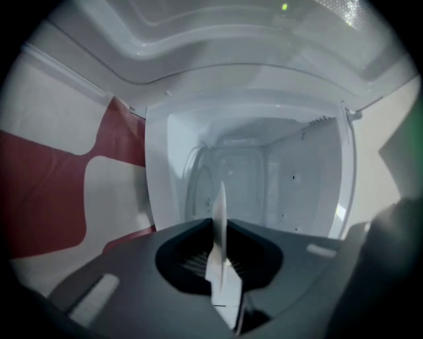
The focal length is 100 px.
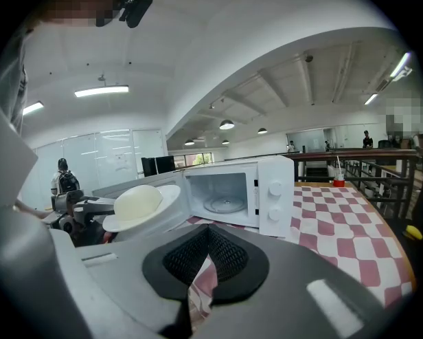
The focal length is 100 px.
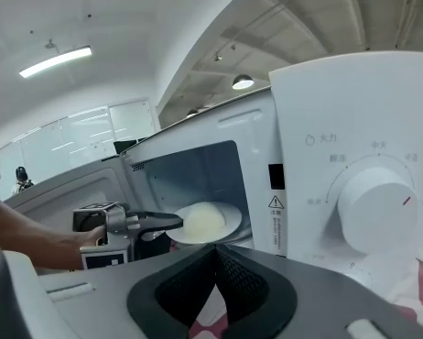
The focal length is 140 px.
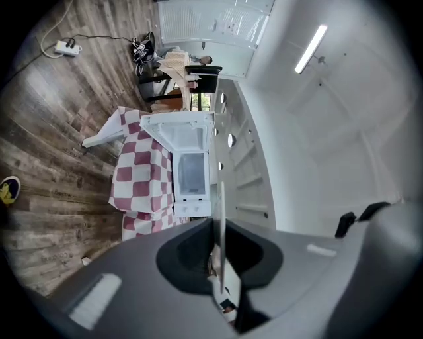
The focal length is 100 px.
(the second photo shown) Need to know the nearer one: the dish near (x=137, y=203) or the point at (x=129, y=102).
dish near (x=137, y=203)

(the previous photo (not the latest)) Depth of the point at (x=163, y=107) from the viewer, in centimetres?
327.8

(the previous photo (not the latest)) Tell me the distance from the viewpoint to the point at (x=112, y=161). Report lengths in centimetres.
28.0

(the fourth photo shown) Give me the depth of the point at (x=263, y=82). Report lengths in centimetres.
241.1

